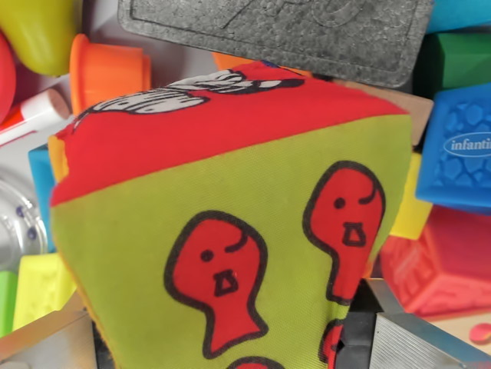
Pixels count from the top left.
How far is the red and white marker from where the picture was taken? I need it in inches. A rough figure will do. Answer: 8 inches
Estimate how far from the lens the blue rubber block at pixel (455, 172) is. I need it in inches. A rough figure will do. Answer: 7 inches
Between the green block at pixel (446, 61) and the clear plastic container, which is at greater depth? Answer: the clear plastic container
